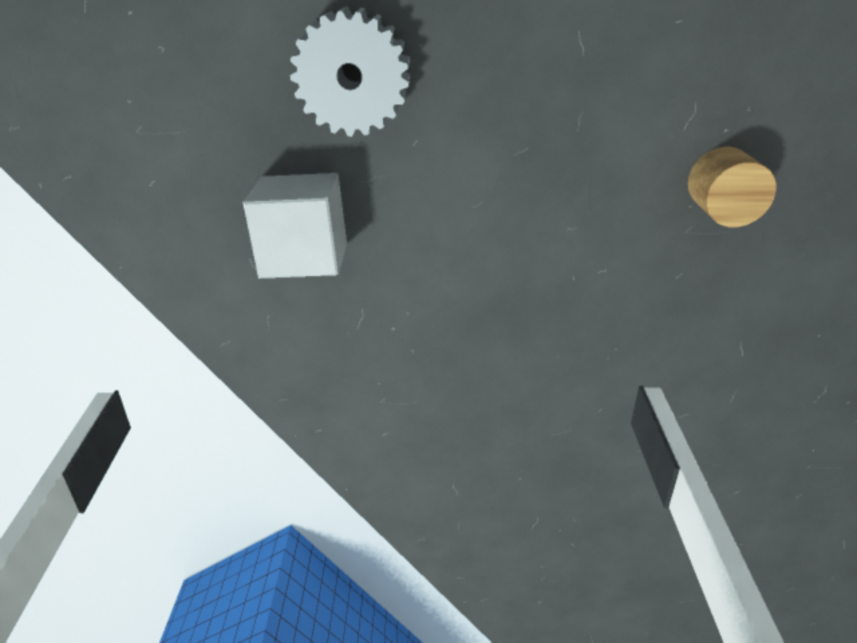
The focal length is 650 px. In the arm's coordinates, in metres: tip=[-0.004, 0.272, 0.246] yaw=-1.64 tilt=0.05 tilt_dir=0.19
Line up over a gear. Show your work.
Gear: pixel (331, 81)
Spot straight below the gripper: (412, 126)
Gap right in the picture ≈ -0.037 m
Gap up in the picture ≈ 0.027 m
Picture right, in the arm's axes = (cos(yaw), sin(yaw)) = (cos(-1.64), sin(-1.64)) = (-0.069, -0.998)
Picture up, in the arm's axes = (-sin(yaw), cos(yaw)) = (0.998, -0.069)
Move = gap right · picture right + gap up · picture up = -0.037 · (-0.069, -0.998) + 0.027 · (0.998, -0.069) = (0.029, 0.035) m
Target = tip + move = (-0.004, 0.272) + (0.029, 0.035) = (0.025, 0.307) m
Distance to move = √(0.029² + 0.035²) = 0.045 m
Lined up before moving (within 0.02 m)? 0.045 ≥ 0.02, so no
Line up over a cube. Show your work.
Cube: pixel (296, 225)
Spot straight below the gripper: (412, 126)
Gap right in the picture ≈ -0.057 m
Gap up in the picture ≈ -0.039 m
Picture right, in the arm's axes = (cos(yaw), sin(yaw)) = (cos(-1.64), sin(-1.64)) = (-0.069, -0.998)
Picture up, in the arm's axes = (-sin(yaw), cos(yaw)) = (0.998, -0.069)
Move = gap right · picture right + gap up · picture up = -0.057 · (-0.069, -0.998) + (-0.039) · (0.998, -0.069) = (-0.035, 0.060) m
Target = tip + move = (-0.004, 0.272) + (-0.035, 0.060) = (-0.039, 0.332) m
Distance to move = √((-0.035)² + 0.060²) = 0.069 m
Lined up before moving (within 0.02 m)? 0.069 ≥ 0.02, so no
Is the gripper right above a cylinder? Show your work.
Cylinder: pixel (731, 186)
Spot straight below the gripper: (412, 126)
Gap right in the picture ≈ 0.162 m
Gap up in the picture ≈ -0.025 m
Picture right, in the arm's axes = (cos(yaw), sin(yaw)) = (cos(-1.64), sin(-1.64)) = (-0.069, -0.998)
Picture up, in the arm's axes = (-sin(yaw), cos(yaw)) = (0.998, -0.069)
Move = gap right · picture right + gap up · picture up = 0.162 · (-0.069, -0.998) + (-0.025) · (0.998, -0.069) = (-0.036, -0.160) m
Target = tip + move = (-0.004, 0.272) + (-0.036, -0.160) = (-0.040, 0.112) m
Distance to move = √((-0.036)² + (-0.160)²) = 0.164 m
Lined up (within 0.02 m)? 0.164 ≥ 0.02, so no
